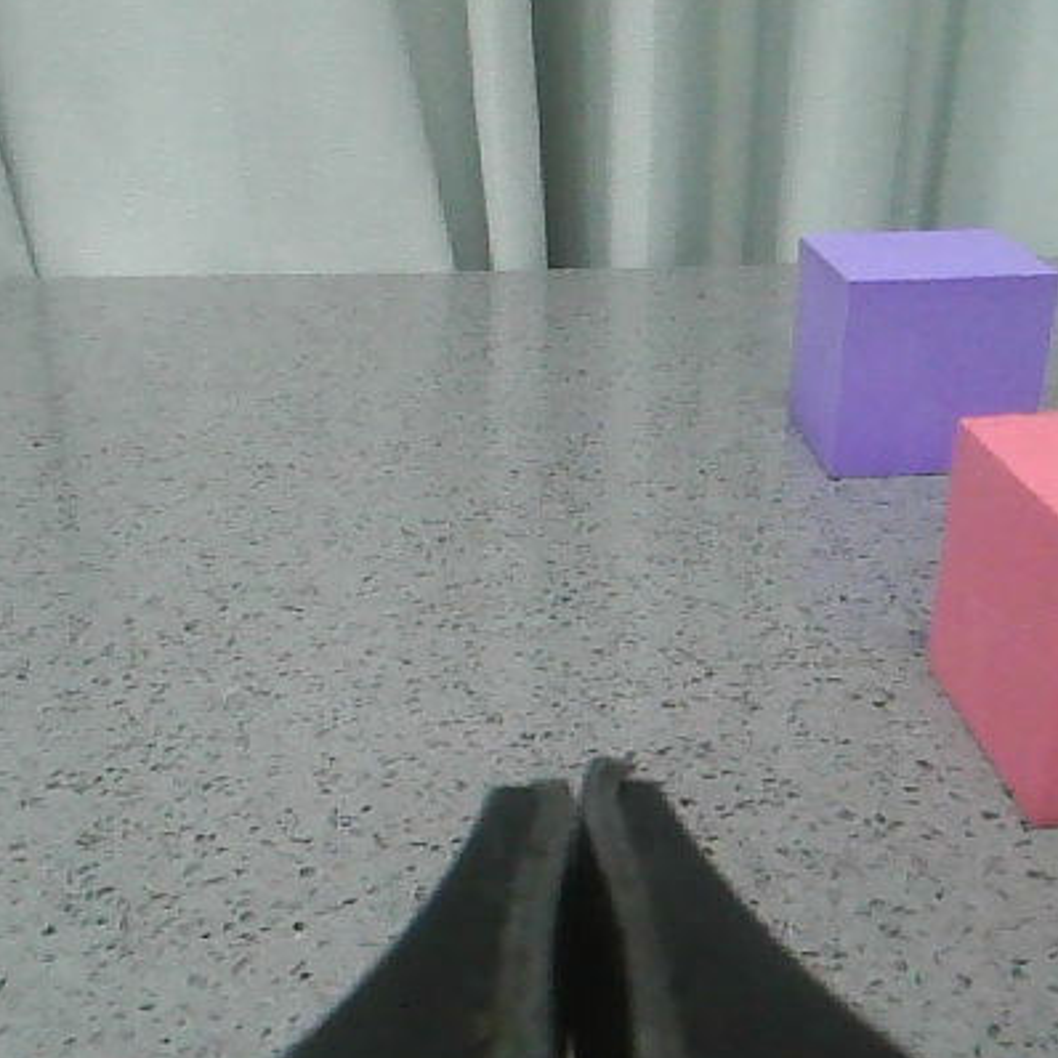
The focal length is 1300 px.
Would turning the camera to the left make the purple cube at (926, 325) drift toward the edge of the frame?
Yes.

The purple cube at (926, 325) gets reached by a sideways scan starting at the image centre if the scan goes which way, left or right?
Right.

